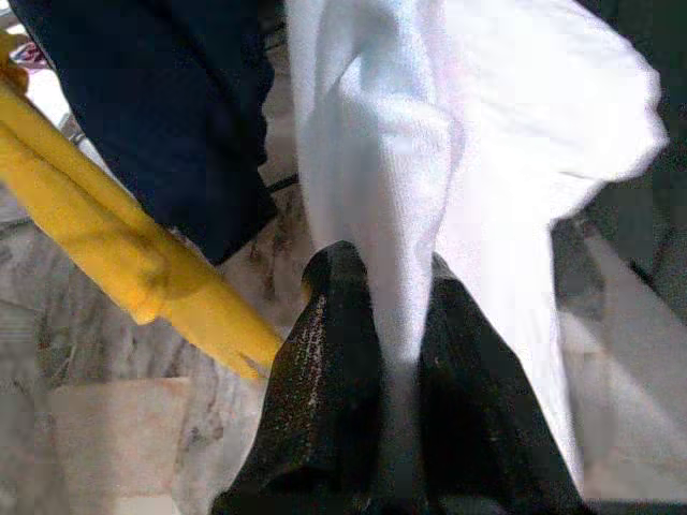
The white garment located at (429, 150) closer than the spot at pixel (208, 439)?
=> Yes.
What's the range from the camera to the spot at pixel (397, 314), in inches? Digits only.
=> 2.4
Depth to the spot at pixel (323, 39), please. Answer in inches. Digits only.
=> 4.0
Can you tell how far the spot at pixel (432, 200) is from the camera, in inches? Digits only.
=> 2.6
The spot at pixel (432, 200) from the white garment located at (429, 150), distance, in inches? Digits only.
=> 0.3
